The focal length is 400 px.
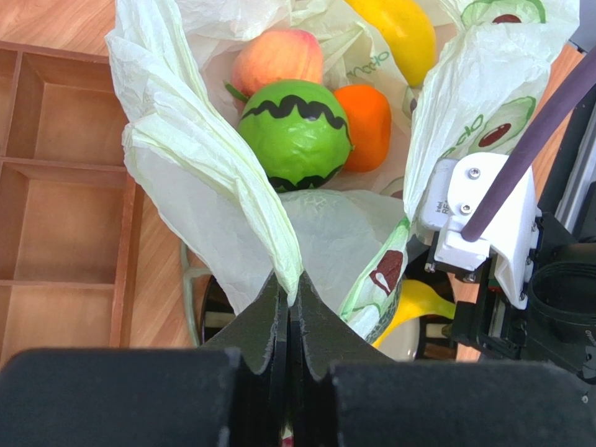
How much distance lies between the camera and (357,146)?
1.073ft

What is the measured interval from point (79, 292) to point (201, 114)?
24.2cm

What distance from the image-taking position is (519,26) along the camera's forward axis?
0.656 ft

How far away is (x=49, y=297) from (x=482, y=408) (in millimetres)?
344

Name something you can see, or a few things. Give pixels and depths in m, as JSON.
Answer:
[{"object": "plastic bag", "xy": [187, 158], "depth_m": 0.132}]

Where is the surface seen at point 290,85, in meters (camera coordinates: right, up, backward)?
(-0.006, 0.094, -0.276)

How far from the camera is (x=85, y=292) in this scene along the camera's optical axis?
1.019ft

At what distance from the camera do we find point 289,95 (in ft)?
0.886

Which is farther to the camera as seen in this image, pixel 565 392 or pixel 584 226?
pixel 584 226

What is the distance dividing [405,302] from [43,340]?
28.2 cm

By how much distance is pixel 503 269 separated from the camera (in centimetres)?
19.0

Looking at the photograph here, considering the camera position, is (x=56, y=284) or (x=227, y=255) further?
(x=56, y=284)

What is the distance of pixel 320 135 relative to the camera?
268mm

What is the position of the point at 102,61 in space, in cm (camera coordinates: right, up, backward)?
(-14.8, 12.3, -30.2)

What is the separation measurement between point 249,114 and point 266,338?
217mm

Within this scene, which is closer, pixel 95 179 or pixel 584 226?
pixel 95 179

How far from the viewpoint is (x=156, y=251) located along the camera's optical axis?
331 millimetres

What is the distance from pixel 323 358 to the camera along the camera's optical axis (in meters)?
0.074
